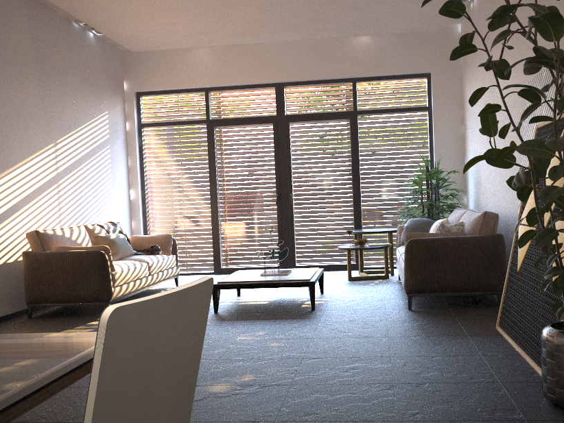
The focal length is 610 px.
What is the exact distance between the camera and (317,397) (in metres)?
3.31

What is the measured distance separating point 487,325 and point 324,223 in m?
4.66

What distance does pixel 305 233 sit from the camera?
370 inches

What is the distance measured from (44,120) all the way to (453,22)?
18.5 ft

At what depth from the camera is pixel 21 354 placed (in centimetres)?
162

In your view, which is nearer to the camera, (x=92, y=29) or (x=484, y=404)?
(x=484, y=404)

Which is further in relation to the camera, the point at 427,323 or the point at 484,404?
the point at 427,323

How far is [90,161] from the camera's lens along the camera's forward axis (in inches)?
328

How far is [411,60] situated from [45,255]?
573 cm

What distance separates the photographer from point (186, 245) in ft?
31.8

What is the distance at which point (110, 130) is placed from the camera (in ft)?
29.6

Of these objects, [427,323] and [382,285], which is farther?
[382,285]

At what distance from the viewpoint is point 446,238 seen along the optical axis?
5.66 metres

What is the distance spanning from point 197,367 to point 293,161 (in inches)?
317

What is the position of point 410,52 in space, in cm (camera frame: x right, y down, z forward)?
(190, -234, 894)

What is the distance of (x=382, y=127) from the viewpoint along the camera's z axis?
9.19 m

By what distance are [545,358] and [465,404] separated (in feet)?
1.54

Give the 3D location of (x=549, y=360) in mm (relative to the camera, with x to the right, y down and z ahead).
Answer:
(1331, 745, 2953)

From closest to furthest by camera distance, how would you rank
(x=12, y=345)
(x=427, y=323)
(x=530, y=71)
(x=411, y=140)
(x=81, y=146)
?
1. (x=12, y=345)
2. (x=530, y=71)
3. (x=427, y=323)
4. (x=81, y=146)
5. (x=411, y=140)

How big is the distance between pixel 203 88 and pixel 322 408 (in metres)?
7.17

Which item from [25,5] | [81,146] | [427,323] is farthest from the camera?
[81,146]

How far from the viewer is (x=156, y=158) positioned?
9733mm

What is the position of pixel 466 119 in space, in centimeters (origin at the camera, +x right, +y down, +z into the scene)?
(263, -131, 861)
